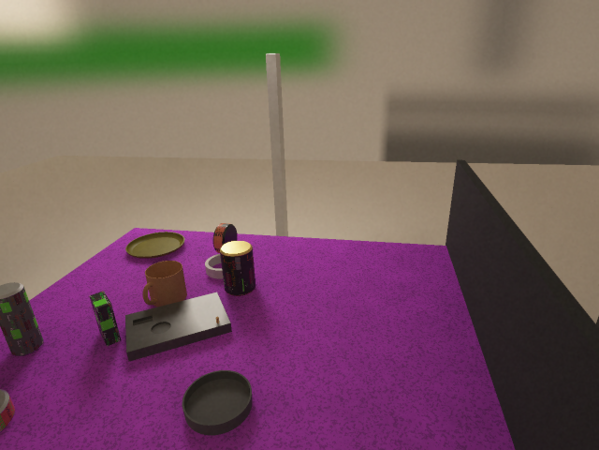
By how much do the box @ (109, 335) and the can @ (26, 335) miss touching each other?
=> about 99 millimetres
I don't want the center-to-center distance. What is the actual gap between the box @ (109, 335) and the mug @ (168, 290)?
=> about 68 millimetres
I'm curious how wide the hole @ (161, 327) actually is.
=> about 37 millimetres
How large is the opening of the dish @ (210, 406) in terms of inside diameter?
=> about 101 millimetres
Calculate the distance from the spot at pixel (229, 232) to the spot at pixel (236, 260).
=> about 228 millimetres
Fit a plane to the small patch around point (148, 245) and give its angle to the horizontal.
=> about 1°
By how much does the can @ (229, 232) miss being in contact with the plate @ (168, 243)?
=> about 116 millimetres
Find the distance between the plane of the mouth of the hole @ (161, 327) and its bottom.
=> about 5 millimetres
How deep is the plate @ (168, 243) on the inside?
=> about 12 millimetres
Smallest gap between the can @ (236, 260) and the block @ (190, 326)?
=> about 27 millimetres
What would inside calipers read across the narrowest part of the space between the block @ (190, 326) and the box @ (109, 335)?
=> about 12 millimetres
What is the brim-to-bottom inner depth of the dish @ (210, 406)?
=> about 16 millimetres
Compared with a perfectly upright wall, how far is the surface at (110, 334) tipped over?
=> about 0°
